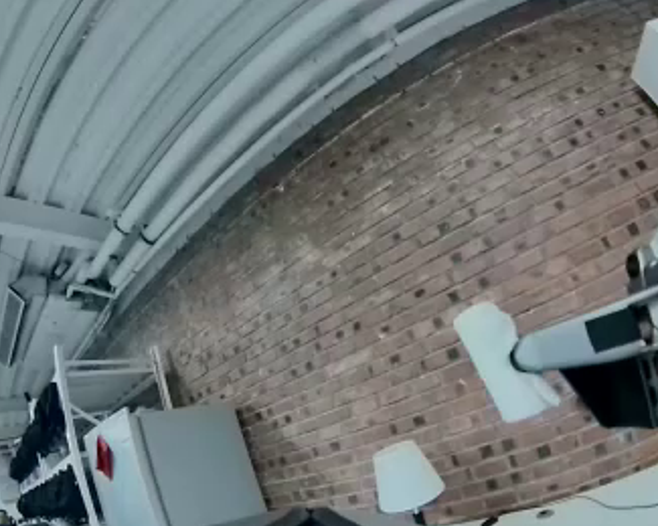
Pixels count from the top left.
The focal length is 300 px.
how far is point (300, 292) from point (250, 130) in real life
I need it in m. Number only. 0.8
how far is point (511, 456) from point (150, 225) in real life
I need it in m. Number only. 1.9
how far is point (571, 247) from point (527, 213) in real life
I need it in m. Number only. 0.2
the camera and point (527, 213) less than 2.1 metres apart? Write 1 for yes and 0 for no. 1
distance camera point (187, 195)
I need it in m. Number only. 1.5
Please report the distance between the lens and point (571, 247). I need it in m. Number only. 0.9
